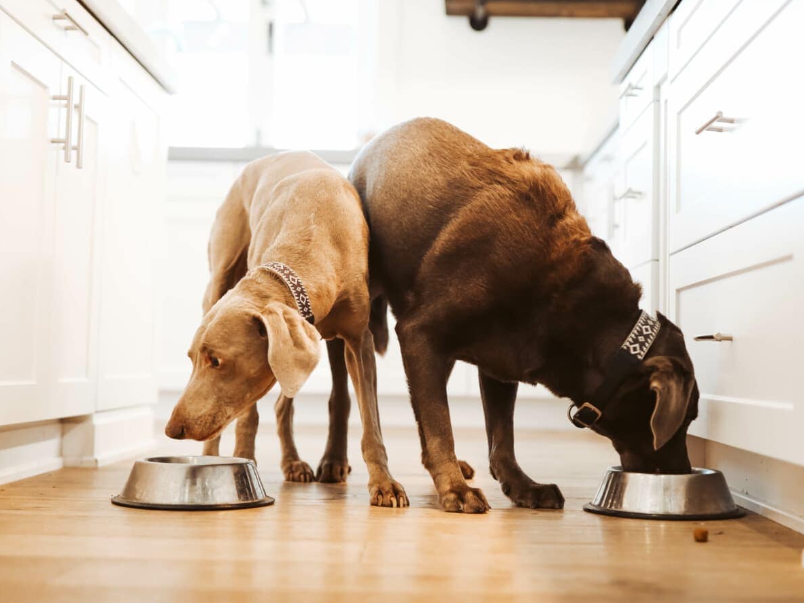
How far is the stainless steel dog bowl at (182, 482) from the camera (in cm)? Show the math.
Endpoints: (112, 497), (273, 497)
Physical size ≈ 32.3 cm
Apparent size = 273 - 112 = 161 px
Focal length ≈ 1150 px
Distance from the camera = focal length × physical size / apparent size = 1150 × 32.3 / 161 = 230.7 cm
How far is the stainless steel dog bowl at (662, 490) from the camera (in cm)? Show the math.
Endpoints: (584, 507), (740, 509)
Physical size ≈ 30.7 cm
Apparent size = √((740 - 584)² + (509 - 507)²) = 156 px
Distance from the camera = focal length × physical size / apparent size = 1150 × 30.7 / 156 = 226.3 cm
